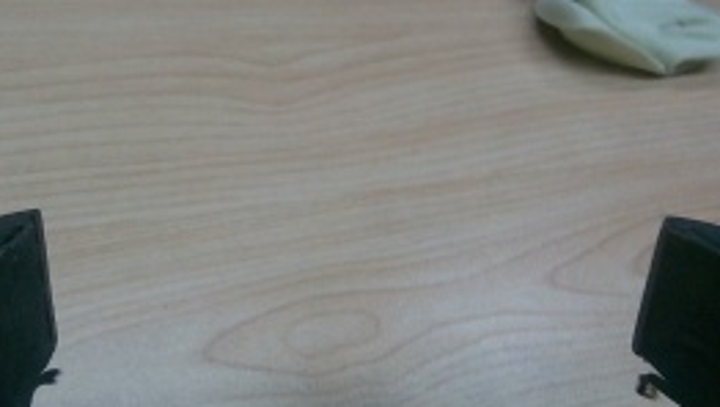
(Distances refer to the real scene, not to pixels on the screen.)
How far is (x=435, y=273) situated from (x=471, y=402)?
3.8 cm

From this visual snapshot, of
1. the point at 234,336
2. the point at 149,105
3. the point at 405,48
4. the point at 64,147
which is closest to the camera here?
the point at 234,336

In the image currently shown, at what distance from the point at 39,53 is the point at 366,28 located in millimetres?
133

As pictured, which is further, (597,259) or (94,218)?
(597,259)

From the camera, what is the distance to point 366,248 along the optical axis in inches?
6.66

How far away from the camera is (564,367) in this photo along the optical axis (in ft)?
0.500

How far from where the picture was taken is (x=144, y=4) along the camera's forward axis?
24.8 cm

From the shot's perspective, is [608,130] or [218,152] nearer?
[218,152]

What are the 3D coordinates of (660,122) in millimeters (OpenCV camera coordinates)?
(113, -31, 242)

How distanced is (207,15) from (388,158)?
11.0 centimetres

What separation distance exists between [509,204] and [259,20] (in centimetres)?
13.1

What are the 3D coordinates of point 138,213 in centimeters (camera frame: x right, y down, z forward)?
(-6.3, 0.3, 16.4)

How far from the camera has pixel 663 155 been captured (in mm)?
226

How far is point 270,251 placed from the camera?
0.162 meters

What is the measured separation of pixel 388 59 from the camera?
0.244 metres

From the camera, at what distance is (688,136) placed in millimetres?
238

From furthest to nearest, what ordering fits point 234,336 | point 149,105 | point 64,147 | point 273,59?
point 273,59, point 149,105, point 64,147, point 234,336

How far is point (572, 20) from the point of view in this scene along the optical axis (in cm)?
26.4

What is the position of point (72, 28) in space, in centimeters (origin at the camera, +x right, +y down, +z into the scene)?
(-11.5, -7.0, 22.6)

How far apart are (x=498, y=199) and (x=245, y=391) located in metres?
0.102

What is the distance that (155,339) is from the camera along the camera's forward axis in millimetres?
136

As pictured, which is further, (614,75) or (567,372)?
(614,75)

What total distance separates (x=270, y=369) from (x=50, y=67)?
14.5 centimetres
